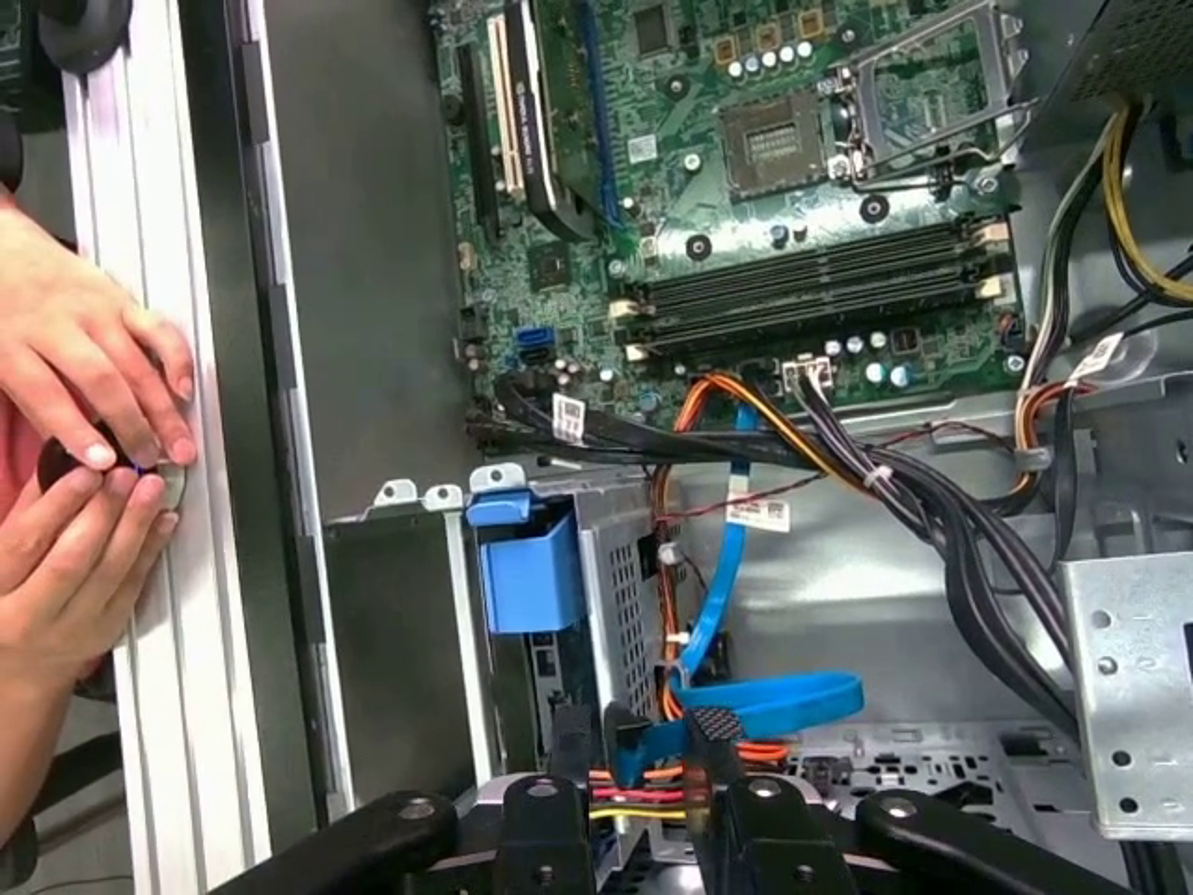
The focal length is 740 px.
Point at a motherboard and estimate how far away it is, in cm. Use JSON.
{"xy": [755, 187], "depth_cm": 32.8}
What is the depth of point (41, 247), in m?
0.428
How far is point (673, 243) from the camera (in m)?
0.342
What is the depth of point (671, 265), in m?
0.342
